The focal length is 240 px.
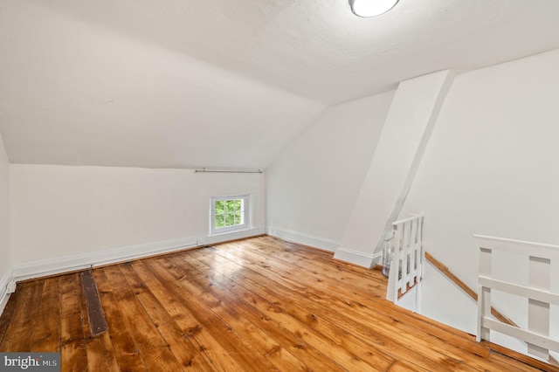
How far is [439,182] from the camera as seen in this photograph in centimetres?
254

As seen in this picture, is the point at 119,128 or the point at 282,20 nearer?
the point at 282,20

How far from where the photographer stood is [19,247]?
2469 mm

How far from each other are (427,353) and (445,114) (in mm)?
2181

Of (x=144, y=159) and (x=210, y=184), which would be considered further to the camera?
(x=210, y=184)

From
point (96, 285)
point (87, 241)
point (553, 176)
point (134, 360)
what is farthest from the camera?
point (87, 241)

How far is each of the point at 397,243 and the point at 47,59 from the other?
3038 millimetres

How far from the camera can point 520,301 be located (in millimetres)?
2078

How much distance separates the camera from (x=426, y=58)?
2043mm

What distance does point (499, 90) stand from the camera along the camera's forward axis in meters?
2.17

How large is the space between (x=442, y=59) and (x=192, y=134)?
2.66 metres

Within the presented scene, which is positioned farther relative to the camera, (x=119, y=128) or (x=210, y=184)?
(x=210, y=184)

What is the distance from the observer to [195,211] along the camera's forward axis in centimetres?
370

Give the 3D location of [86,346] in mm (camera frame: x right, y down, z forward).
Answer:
(-1243, 1034, 1556)

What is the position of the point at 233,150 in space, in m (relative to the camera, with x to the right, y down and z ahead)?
(-0.69, -0.53, 3.60)

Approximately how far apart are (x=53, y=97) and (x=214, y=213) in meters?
2.44

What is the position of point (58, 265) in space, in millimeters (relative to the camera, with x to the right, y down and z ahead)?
(-2447, 883, 2664)

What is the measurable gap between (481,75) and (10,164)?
4.70 meters

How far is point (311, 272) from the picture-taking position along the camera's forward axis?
2.77m

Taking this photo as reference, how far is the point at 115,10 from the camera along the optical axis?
56.6 inches

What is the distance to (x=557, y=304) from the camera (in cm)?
135

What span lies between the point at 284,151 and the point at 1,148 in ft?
10.7

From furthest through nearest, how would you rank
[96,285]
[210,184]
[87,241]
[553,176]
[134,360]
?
[210,184]
[87,241]
[96,285]
[553,176]
[134,360]
